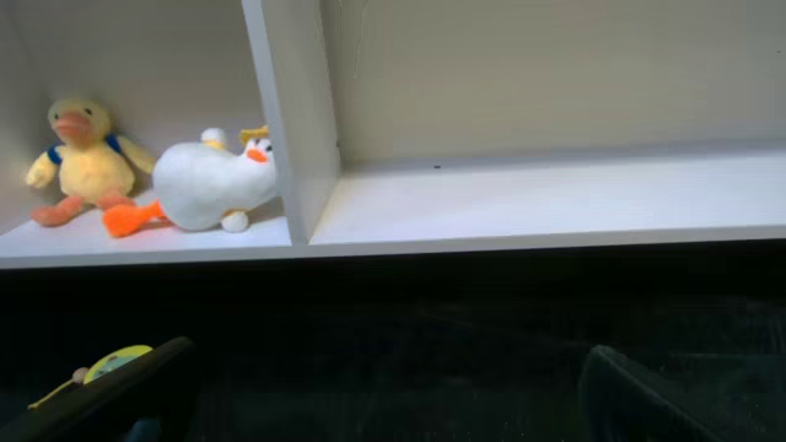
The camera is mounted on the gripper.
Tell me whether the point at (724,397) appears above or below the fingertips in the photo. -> below
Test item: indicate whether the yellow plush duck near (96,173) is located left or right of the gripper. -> left
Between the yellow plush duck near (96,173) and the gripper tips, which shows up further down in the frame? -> the gripper tips
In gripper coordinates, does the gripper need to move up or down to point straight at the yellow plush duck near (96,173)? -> down
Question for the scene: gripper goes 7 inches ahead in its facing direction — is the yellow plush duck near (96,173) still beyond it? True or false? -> true
